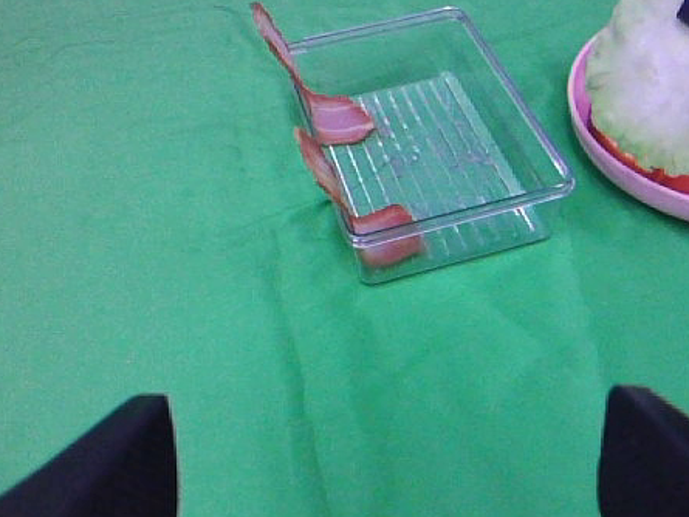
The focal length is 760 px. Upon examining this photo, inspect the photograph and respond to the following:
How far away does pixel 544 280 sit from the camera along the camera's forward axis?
0.438 metres

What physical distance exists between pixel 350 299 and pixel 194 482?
0.130 metres

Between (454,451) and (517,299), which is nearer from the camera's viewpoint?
(454,451)

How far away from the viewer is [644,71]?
0.431m

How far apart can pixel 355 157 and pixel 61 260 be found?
197mm

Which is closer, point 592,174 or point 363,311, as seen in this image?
point 363,311

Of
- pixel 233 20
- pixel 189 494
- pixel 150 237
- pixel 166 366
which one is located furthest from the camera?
pixel 233 20

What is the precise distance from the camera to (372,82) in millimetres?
560

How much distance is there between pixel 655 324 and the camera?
414 millimetres

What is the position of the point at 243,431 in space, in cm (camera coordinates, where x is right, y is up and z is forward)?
(-5.1, -8.8, 39.6)

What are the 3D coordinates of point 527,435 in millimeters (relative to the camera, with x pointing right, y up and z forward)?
(91, -88, 380)

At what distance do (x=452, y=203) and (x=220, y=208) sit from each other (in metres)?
0.150

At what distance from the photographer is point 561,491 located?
14.21 inches

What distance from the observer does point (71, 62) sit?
0.611 m

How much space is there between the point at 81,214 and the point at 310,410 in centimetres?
21.4

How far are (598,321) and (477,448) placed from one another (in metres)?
0.103

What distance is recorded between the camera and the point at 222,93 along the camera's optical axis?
0.573 meters

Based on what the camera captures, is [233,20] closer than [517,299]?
No

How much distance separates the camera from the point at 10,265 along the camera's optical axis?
48.1cm

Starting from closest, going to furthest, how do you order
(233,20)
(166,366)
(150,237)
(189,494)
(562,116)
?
(189,494)
(166,366)
(150,237)
(562,116)
(233,20)

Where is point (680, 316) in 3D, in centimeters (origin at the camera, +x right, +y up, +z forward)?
(18.5, -3.2, 41.6)

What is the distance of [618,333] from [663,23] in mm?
175

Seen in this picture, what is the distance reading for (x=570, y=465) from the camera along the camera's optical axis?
369mm
